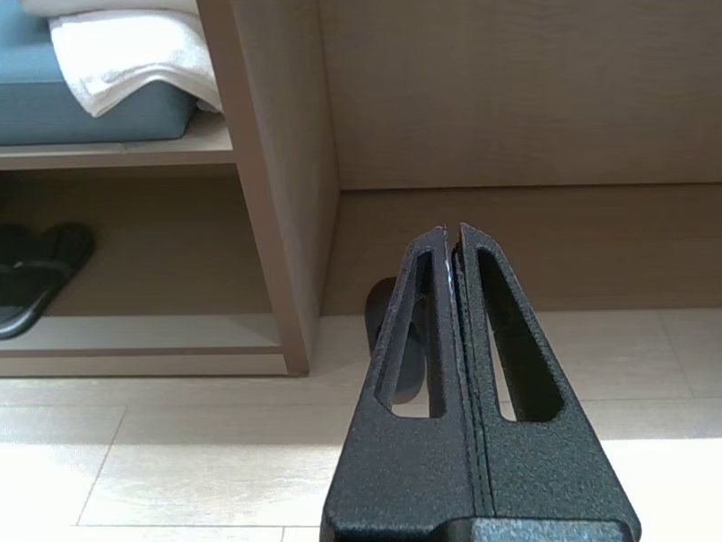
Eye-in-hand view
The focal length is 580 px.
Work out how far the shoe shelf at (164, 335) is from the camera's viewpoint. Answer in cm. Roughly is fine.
approx. 97 cm

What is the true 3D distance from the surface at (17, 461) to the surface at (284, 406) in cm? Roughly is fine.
approx. 41 cm

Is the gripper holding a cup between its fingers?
No, there is no cup between the gripper's fingers.

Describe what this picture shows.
A black two-fingered gripper points toward a wooden cabinet on a pale tiled floor, with a folded white cloth on a blue-grey cushion and dark slippers on the shelves to the left, and another dark object on the floor behind the gripper.

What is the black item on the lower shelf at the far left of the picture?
Black slippers

